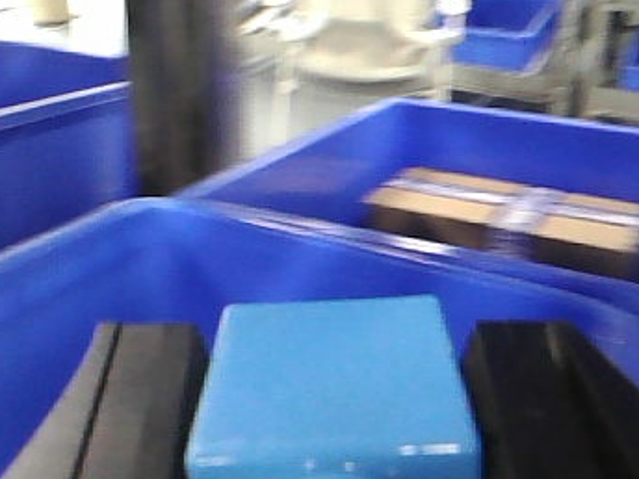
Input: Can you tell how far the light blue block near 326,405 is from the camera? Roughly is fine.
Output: 10 centimeters
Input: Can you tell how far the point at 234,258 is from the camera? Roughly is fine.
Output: 59 centimeters
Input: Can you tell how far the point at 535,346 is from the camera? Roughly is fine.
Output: 11 centimeters
